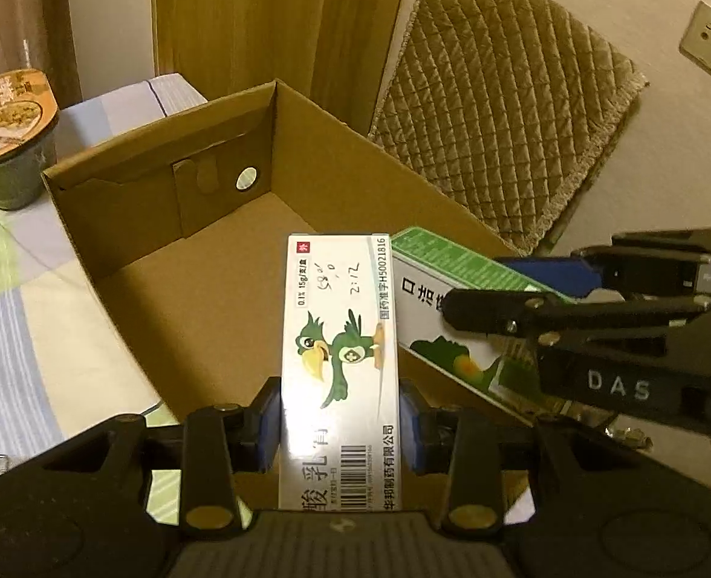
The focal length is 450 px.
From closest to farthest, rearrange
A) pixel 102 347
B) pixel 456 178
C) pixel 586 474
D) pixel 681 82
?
pixel 586 474
pixel 102 347
pixel 681 82
pixel 456 178

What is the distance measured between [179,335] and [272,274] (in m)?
0.098

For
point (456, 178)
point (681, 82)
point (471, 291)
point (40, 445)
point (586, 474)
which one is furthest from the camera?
point (456, 178)

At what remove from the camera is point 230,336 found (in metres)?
0.342

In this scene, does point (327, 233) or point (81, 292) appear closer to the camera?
point (81, 292)

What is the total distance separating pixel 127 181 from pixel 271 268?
0.145 metres

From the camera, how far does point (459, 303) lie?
179 mm

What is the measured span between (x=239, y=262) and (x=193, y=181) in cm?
8.2

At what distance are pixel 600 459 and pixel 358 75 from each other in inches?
35.64

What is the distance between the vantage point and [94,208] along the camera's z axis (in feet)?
0.958

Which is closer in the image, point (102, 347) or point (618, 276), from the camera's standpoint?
point (618, 276)

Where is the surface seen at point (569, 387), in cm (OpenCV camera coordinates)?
(6.4, 3.0, 12.2)

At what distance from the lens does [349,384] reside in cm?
13.8

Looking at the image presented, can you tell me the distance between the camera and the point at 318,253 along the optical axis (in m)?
0.155

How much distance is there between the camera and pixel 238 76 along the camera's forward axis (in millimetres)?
660

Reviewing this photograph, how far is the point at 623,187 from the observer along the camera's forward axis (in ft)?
2.063

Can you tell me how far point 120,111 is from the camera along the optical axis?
494mm

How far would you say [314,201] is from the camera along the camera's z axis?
400mm

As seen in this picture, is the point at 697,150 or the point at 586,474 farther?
the point at 697,150

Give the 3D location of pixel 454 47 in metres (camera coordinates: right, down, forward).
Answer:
(0.170, -0.405, 0.669)

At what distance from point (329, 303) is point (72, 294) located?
0.300m

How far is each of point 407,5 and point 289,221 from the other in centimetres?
61.5

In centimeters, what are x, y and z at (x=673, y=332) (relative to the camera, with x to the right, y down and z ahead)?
(9.0, 1.3, 10.4)
